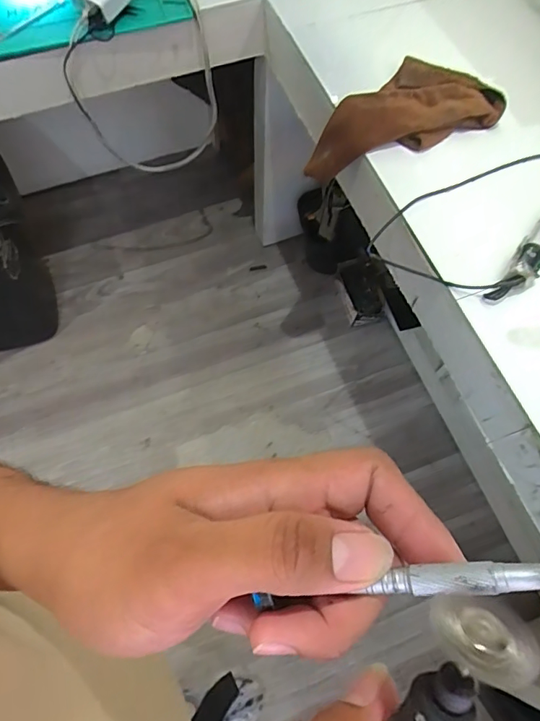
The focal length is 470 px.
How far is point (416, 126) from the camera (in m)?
0.74
